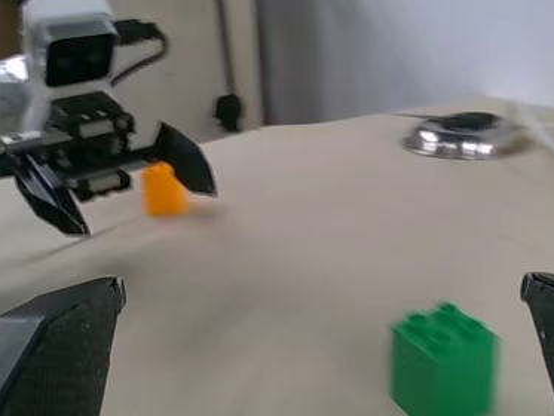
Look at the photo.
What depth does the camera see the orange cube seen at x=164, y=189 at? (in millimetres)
Looks like 489 mm.
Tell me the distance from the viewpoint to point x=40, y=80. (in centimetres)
Roughly 36.1 cm.
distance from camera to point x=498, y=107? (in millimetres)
Maybe 827 mm.
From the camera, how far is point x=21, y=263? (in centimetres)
Looks like 45.6 cm.
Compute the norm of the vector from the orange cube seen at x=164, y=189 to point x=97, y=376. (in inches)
Approximately 16.0 in.
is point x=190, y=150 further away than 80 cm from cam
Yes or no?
No.
